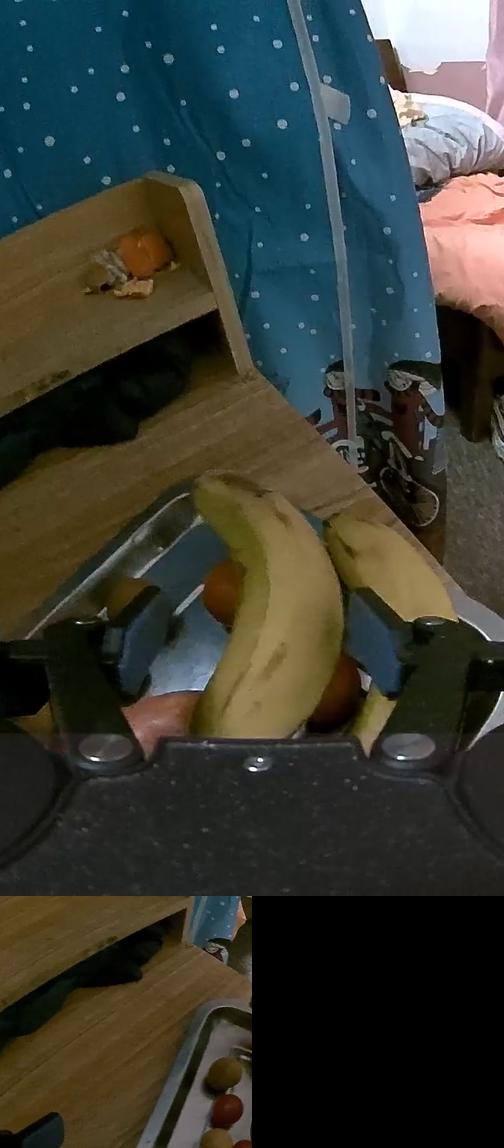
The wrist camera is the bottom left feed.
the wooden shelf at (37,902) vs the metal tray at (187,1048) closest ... The metal tray.
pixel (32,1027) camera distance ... 10.8 inches.
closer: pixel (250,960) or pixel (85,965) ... Pixel (85,965).
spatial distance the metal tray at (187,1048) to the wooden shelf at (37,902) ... 8.7 inches.
